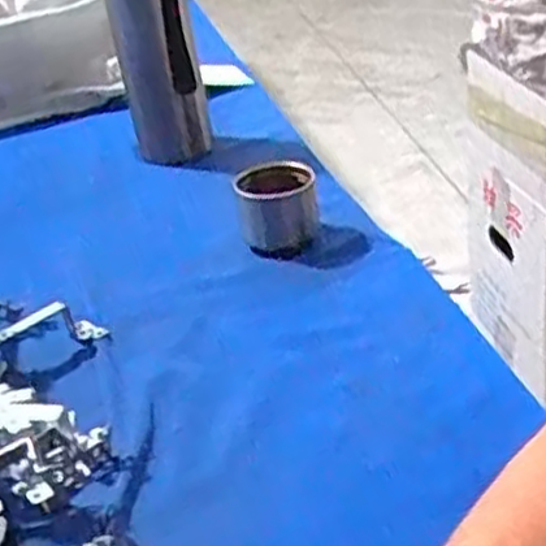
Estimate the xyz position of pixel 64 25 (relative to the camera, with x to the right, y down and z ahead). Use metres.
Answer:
(-0.230, -0.273, 1.041)

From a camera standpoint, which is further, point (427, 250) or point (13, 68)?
point (427, 250)

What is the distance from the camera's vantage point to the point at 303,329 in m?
0.626

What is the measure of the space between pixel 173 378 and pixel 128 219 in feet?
0.992

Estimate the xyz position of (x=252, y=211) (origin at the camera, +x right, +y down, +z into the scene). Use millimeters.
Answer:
(-15, -46, 694)

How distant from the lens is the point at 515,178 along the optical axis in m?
1.185

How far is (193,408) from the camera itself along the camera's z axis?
55.9cm

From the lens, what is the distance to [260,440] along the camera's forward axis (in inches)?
21.17

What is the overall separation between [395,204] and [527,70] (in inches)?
32.20

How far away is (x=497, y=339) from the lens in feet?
4.484

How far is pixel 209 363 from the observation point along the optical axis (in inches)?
23.57

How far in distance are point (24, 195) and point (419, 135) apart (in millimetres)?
1781

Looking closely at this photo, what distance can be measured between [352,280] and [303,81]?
2.260m

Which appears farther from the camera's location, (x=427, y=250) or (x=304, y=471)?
(x=427, y=250)

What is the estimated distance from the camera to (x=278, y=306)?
2.129 feet

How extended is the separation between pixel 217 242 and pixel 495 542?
0.445 meters

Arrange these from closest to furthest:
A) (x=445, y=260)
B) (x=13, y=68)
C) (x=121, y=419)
1. (x=121, y=419)
2. (x=13, y=68)
3. (x=445, y=260)

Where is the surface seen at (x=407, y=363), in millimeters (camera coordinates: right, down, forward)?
(86, 58, 584)

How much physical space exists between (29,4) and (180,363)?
0.587m

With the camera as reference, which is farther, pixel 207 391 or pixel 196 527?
pixel 207 391

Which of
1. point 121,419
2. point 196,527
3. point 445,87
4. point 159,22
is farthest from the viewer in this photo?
point 445,87

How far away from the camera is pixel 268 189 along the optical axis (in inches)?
27.29

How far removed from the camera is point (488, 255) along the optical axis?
130.0cm
